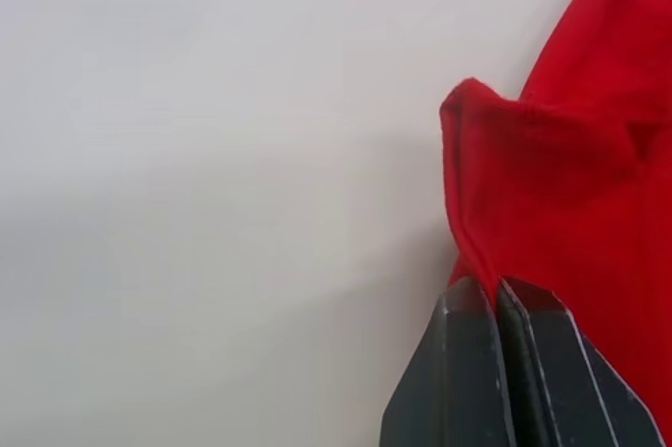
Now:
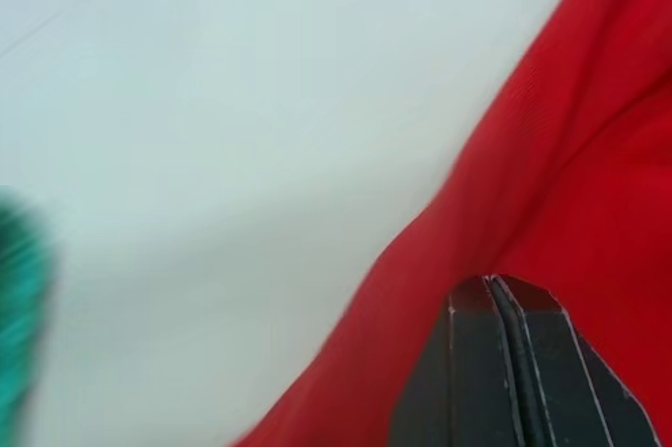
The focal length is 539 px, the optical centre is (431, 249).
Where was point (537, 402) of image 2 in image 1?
on the gripper
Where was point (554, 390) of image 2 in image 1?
on the gripper
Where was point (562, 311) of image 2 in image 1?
on the gripper
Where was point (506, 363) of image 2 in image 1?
on the gripper
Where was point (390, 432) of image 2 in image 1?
on the gripper
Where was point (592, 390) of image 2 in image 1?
on the gripper
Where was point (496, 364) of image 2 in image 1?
on the gripper
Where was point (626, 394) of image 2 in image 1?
on the gripper
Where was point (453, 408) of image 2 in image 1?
on the gripper
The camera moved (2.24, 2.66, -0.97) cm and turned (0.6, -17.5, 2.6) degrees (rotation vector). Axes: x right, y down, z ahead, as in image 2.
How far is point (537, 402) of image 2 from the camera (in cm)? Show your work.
Same point in image 1: it moves with the camera, so can't triangulate
Depth: about 6.1 cm
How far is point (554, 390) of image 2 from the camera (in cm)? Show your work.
Same point in image 1: it moves with the camera, so can't triangulate
Depth: about 6.2 cm
